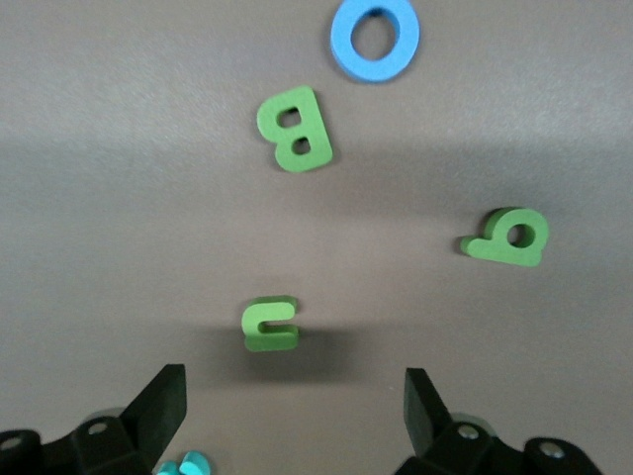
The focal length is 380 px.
Question: For my lab report, what is the width of the green letter at column 302, row 99?
A) 2 cm
B) 10 cm
C) 4 cm
D) 6 cm
Answer: A) 2 cm

